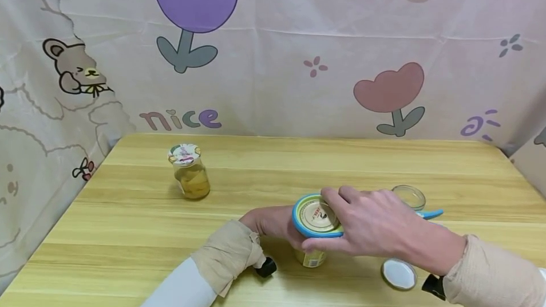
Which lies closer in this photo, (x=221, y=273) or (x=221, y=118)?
(x=221, y=273)

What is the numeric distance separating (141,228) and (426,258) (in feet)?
1.546

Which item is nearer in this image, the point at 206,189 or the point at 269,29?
the point at 269,29

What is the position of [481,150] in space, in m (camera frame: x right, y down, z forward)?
(0.534, -0.009, 0.683)

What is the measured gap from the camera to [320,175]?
59.6 centimetres

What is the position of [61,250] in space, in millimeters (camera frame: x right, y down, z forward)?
(-371, 190, 457)

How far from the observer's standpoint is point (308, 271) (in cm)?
43.4

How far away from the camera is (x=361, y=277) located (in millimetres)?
430

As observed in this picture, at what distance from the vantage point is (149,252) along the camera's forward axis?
1.520 ft

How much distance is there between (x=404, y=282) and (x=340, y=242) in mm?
193

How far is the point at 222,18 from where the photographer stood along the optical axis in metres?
0.484

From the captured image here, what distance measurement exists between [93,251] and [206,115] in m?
0.393

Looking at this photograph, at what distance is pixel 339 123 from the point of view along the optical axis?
26.61 inches

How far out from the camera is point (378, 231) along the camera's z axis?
12.22 inches

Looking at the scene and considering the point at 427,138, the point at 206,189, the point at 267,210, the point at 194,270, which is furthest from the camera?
the point at 427,138

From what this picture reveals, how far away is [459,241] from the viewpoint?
29.0 cm

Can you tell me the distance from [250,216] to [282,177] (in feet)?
0.604

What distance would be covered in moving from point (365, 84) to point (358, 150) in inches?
6.99

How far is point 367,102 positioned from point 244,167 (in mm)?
332

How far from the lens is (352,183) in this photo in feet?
1.908

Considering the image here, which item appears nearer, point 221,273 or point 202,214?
point 221,273

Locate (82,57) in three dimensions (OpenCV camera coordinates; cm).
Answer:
(-37.0, -20.6, 52.1)

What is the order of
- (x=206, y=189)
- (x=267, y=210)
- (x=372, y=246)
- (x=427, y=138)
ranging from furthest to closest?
(x=427, y=138) > (x=206, y=189) > (x=267, y=210) > (x=372, y=246)
